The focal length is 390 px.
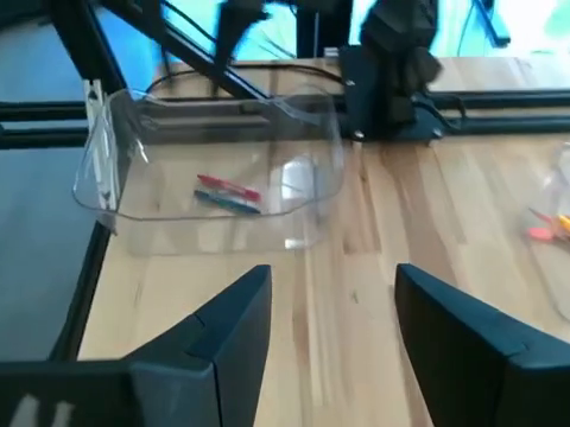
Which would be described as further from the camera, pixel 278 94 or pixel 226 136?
pixel 278 94

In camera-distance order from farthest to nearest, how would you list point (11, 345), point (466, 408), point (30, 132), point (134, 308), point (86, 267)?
point (11, 345)
point (30, 132)
point (86, 267)
point (134, 308)
point (466, 408)

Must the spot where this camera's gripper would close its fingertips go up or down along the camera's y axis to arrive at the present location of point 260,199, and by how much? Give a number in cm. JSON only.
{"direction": "up", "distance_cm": 3.6}

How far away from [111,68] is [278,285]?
0.308 metres

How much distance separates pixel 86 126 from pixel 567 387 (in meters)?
0.607

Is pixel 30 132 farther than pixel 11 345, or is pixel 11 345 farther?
pixel 11 345

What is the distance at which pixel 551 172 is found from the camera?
1.606 ft

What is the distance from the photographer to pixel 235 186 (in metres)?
0.487

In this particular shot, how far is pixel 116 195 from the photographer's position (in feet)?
1.576

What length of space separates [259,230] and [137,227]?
133mm

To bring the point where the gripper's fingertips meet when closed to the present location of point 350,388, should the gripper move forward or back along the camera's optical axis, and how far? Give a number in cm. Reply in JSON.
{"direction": "forward", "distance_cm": 24.5}

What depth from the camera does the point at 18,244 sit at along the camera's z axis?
1.417 m

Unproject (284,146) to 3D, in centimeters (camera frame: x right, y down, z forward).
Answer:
(0.0, -9.2, 52.7)

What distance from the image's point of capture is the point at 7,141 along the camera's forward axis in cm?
53.5

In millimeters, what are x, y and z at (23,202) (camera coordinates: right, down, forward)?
(-1015, -44, 1524)

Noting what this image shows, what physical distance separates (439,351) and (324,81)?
0.572m

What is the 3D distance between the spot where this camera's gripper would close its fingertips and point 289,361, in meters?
0.289

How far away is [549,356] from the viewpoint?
0.058 m

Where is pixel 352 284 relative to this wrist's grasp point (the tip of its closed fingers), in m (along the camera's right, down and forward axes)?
(0.057, 0.058, 0.303)

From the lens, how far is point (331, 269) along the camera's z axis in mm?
422

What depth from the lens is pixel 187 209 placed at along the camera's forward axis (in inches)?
18.59

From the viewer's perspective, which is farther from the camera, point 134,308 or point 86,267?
point 86,267

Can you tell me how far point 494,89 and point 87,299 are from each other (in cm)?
62.3

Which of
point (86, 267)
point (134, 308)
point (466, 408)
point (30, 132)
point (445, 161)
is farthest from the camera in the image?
point (30, 132)

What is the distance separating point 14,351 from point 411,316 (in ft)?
4.754

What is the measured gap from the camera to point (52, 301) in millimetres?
1283

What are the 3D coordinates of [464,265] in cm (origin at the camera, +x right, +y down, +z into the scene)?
(20.2, 5.8, 42.0)
